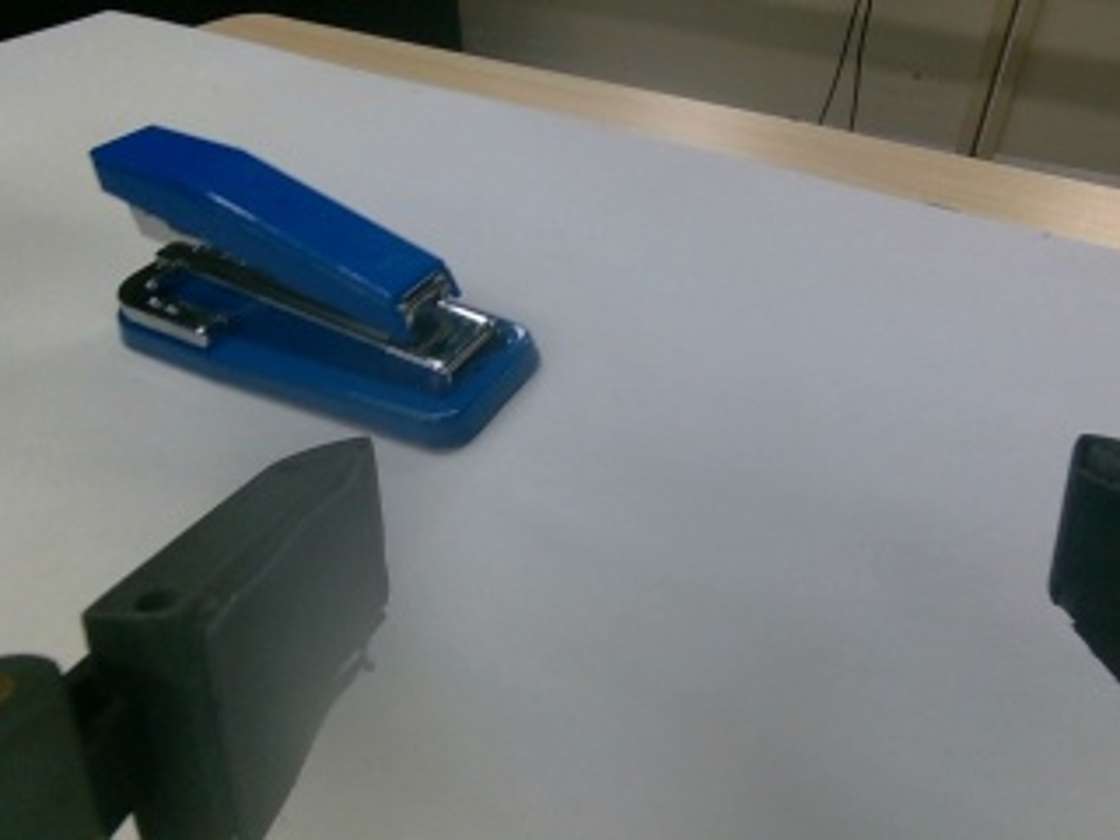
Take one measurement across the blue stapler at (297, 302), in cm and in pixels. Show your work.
Actual span ~ 5.7 cm
Edge pixels: (265, 389), (335, 202)
Apparent span = sqrt((335 - 265)**2 + (389 - 202)**2) = 200 px
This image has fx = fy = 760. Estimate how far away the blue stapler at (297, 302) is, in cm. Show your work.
Distance from the camera = focal length * actual span / apparent span = 760 * 5.7 / 200 = 21.7 cm
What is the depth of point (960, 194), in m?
0.356
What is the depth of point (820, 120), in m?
1.385
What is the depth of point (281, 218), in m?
0.204
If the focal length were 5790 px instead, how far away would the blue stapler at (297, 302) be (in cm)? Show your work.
Distance from the camera = focal length * actual span / apparent span = 5790 * 5.7 / 200 = 165.0 cm
